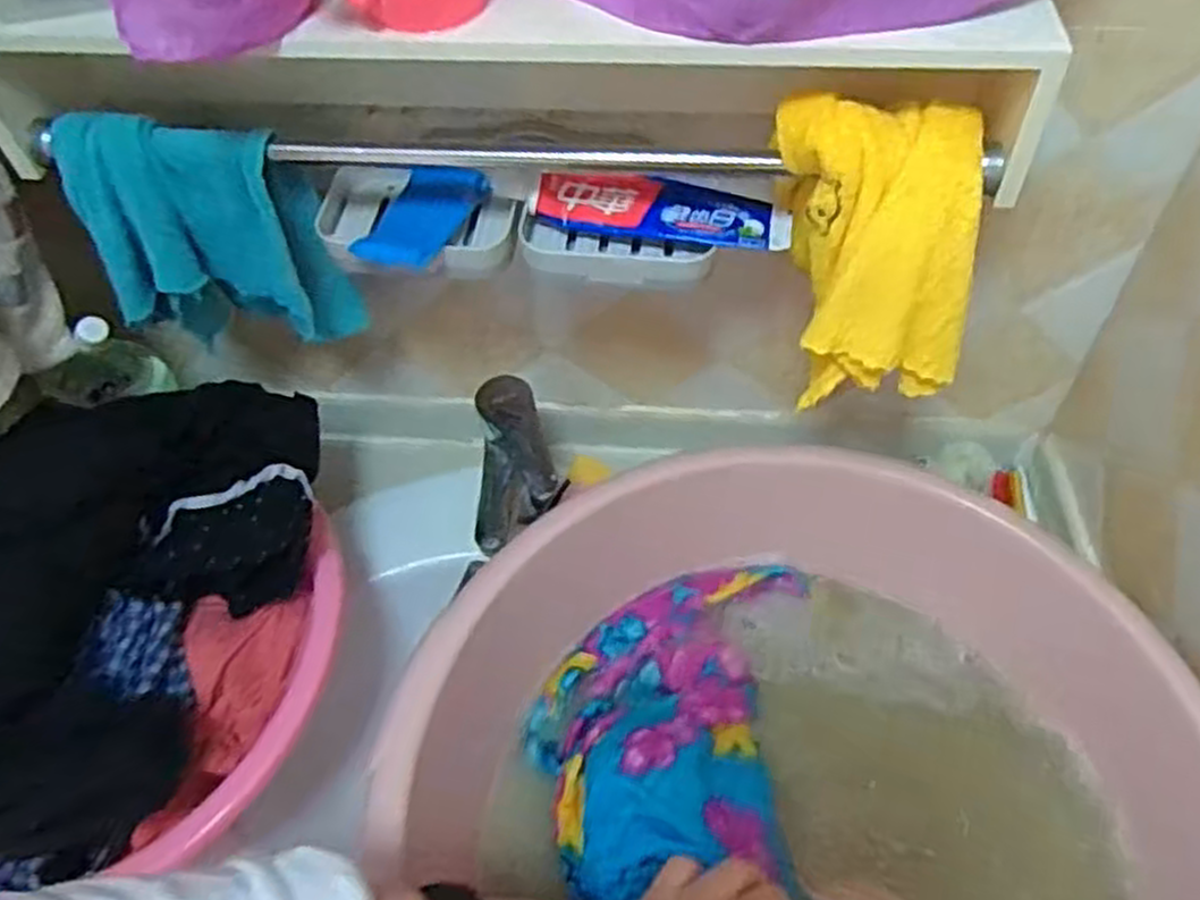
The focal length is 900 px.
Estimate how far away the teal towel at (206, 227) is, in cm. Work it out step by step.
Opposite edges: (46, 130), (365, 328)
Physical span ≈ 24.6 cm
Span in pixels = √((365 − 46)² + (328 − 130)²) = 375 px
Distance from the camera = focal length × physical span / span in pixels = 900 × 24.6 / 375 = 59.0 cm
